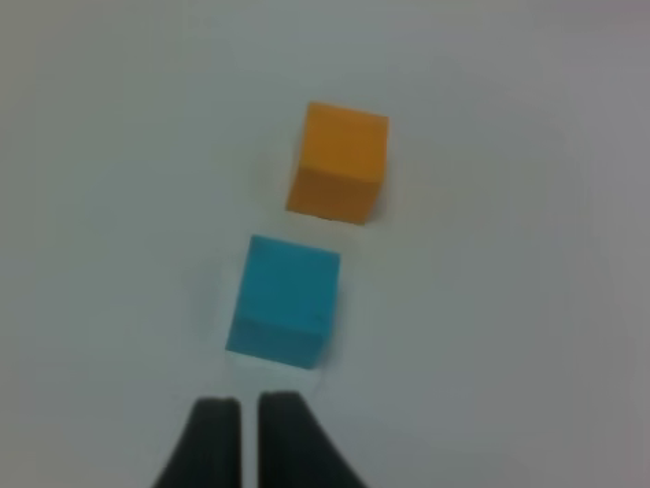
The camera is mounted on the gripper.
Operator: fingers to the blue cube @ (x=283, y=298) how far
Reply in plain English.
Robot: The separation between the fingertips and the blue cube @ (x=283, y=298) measures 9.0 inches.
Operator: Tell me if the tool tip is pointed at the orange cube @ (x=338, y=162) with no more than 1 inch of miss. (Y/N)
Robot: N
